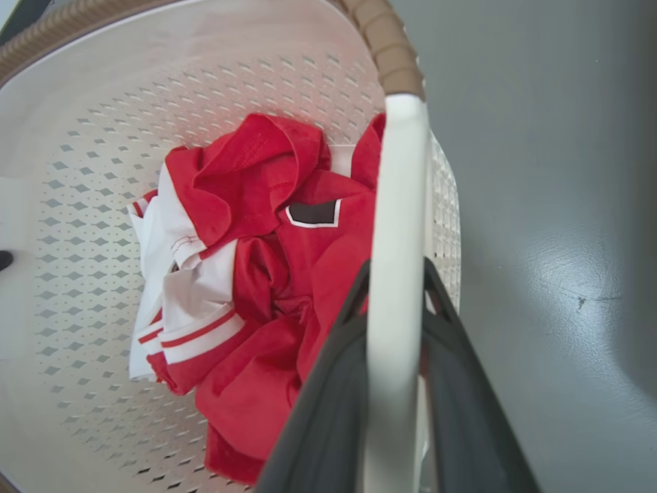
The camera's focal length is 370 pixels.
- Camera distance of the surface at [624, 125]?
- 310 mm
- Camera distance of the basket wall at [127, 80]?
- 219 mm
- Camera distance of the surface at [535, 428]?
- 322 mm
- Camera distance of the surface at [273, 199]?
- 234 mm
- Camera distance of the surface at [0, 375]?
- 239 mm
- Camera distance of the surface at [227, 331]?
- 206 mm
